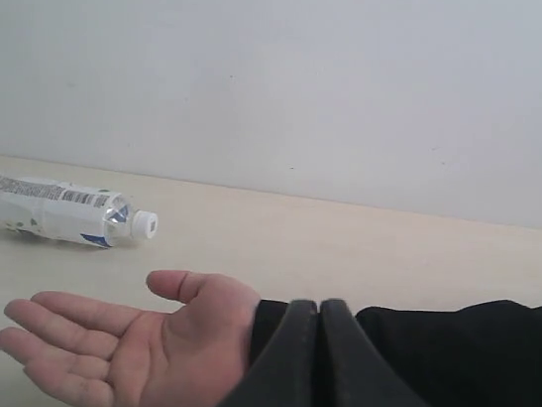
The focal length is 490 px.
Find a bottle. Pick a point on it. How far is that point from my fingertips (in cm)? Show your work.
Where the fingertips would meet: at (321, 337), depth: about 12.0 cm
Bottle: at (69, 212), depth: about 52.0 cm
Forward = object depth - fingertip depth = 52.0 - 12.0 = 40.0 cm
Right of the fingertips: about -26.1 cm
Down from the fingertips: about -2.0 cm
Straight-line distance = sqrt(forward^2 + right^2 + down^2) = sqrt(40.0^2 + (-26.1)^2 + (-2.0)^2) = 47.8 cm
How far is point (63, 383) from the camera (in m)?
0.245
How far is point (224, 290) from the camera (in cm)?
26.4
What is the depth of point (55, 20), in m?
0.659
